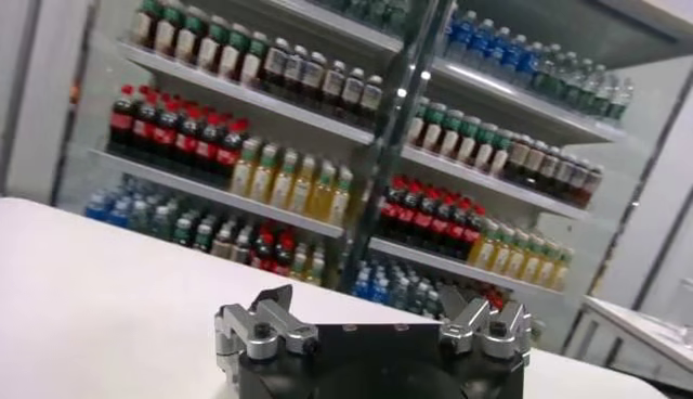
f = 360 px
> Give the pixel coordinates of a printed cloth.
Not in view.
